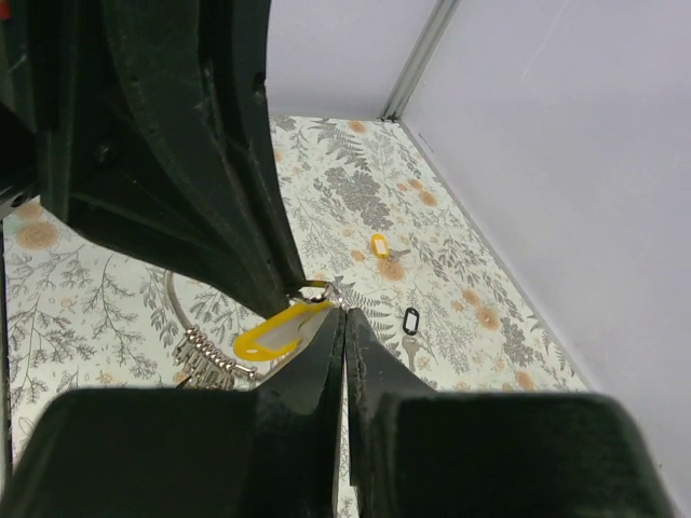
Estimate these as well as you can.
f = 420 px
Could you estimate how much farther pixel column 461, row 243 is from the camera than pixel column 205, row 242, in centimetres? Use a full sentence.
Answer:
How much farther pixel column 461, row 243 is than pixel column 205, row 242 from the camera: 62.2 cm.
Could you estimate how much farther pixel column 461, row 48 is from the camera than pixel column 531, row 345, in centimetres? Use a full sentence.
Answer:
How much farther pixel column 461, row 48 is than pixel column 531, row 345 from the camera: 14.6 cm.
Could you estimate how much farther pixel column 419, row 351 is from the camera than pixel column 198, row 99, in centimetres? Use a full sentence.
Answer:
How much farther pixel column 419, row 351 is than pixel column 198, row 99 from the camera: 47.3 cm.
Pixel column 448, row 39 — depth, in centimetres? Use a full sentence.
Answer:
The distance between the lens and pixel column 448, row 39 is 83.3 cm.
